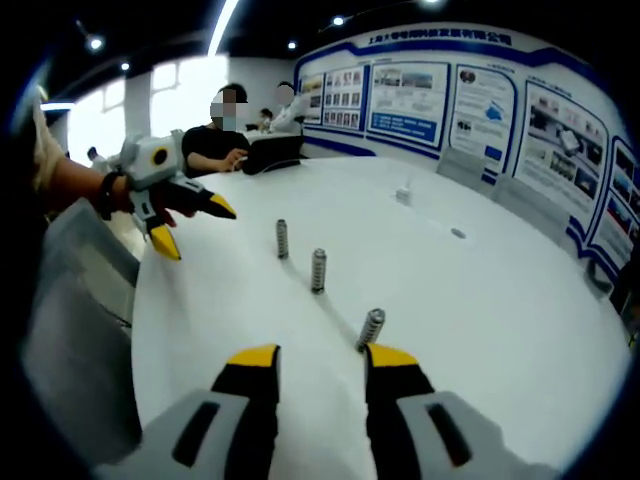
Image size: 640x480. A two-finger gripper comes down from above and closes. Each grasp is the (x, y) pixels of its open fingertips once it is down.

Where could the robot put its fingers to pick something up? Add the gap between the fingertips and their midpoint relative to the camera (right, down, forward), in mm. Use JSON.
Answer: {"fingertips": [[301, 266], [337, 281]], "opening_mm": 46, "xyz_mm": [-5, 29, 234]}

